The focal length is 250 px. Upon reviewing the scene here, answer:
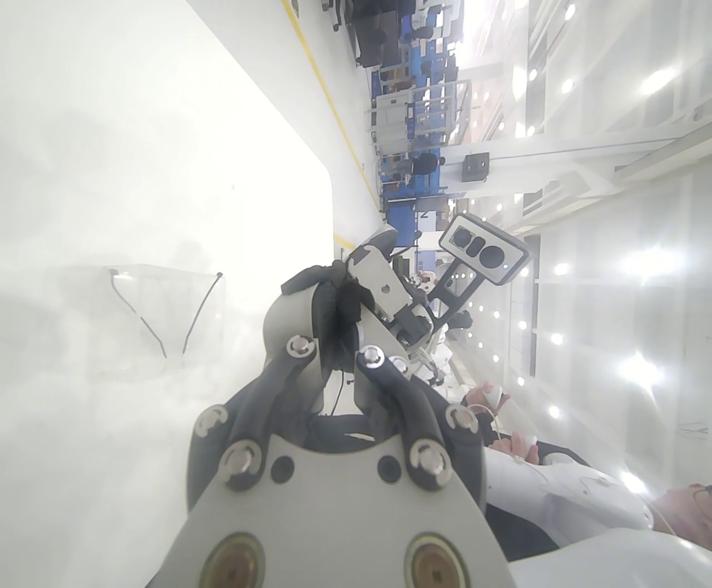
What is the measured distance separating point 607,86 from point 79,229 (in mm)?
6751

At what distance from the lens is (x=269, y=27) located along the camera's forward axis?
160.9 cm

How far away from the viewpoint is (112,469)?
0.21 m

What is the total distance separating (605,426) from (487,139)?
5935mm

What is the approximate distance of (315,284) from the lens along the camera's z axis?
12.9cm

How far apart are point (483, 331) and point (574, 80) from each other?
5431 millimetres

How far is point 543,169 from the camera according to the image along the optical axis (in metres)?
4.91

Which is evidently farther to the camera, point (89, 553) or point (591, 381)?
point (591, 381)

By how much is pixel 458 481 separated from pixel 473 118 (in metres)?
7.20

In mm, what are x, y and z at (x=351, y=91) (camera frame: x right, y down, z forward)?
(122, -2793, 3458)

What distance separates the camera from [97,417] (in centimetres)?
20.1

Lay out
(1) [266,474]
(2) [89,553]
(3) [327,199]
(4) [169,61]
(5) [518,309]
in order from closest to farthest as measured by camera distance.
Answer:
(1) [266,474] < (2) [89,553] < (4) [169,61] < (3) [327,199] < (5) [518,309]

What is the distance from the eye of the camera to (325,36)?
2510 millimetres

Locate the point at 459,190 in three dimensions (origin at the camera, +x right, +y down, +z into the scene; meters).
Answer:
(2.603, -2.274, 5.530)

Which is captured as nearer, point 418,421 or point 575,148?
point 418,421

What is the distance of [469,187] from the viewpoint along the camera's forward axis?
546.0 centimetres

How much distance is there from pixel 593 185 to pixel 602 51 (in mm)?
2003

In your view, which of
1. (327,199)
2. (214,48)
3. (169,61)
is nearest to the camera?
(169,61)

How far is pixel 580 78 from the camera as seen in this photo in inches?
167.44

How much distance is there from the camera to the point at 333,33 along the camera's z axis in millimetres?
2753

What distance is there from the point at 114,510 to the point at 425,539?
11.70 inches

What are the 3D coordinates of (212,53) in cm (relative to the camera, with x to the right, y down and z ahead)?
(-16.8, -30.9, 32.2)

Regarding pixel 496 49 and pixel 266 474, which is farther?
pixel 496 49
